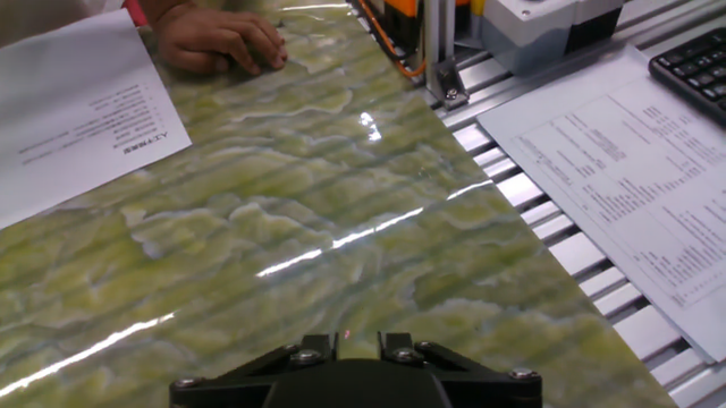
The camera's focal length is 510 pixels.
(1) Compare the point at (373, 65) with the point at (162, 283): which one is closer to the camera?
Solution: The point at (162, 283).
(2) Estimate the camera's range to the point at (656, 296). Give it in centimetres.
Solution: 40.4 centimeters.
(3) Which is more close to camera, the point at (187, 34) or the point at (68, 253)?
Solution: The point at (68, 253).
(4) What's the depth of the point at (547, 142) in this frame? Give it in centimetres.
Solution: 51.0 centimeters.
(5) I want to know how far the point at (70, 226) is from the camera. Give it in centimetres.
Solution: 50.6 centimeters.
